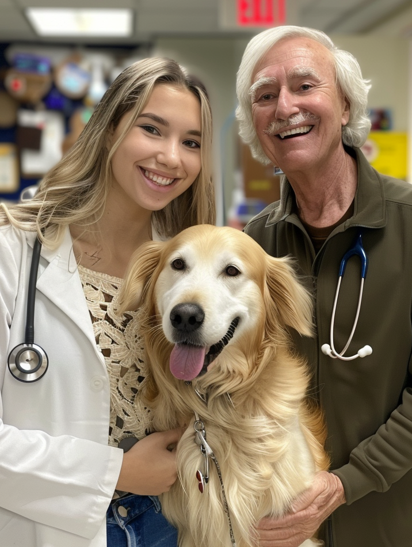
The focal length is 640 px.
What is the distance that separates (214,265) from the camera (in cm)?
129

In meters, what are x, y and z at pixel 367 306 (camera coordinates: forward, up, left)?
(1.33, -0.07, -0.34)

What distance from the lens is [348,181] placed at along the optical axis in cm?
144

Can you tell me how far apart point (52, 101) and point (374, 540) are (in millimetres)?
6800

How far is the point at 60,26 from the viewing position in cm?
665

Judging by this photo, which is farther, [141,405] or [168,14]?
[168,14]

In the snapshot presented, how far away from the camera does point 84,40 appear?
285 inches

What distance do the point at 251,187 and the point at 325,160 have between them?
166 inches

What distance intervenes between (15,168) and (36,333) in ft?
22.0

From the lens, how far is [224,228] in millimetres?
1333

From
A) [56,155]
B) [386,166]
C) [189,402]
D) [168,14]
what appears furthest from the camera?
[56,155]

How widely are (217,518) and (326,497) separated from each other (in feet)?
0.72

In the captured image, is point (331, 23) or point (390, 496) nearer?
point (390, 496)

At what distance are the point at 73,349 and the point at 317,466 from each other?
0.55 metres

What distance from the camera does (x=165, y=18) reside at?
20.5ft

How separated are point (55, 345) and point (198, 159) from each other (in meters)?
0.50

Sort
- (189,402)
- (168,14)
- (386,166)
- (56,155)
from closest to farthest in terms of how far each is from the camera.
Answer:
(189,402) → (386,166) → (168,14) → (56,155)

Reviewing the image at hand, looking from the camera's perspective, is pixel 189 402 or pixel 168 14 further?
pixel 168 14

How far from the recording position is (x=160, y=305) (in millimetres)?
1281

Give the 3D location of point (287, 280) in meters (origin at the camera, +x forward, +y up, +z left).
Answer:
(1.33, -0.02, -0.17)

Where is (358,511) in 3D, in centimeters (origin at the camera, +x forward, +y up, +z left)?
(137, -51, -33)

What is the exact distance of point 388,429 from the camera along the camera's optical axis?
4.21 ft

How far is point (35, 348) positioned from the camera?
1.13 metres
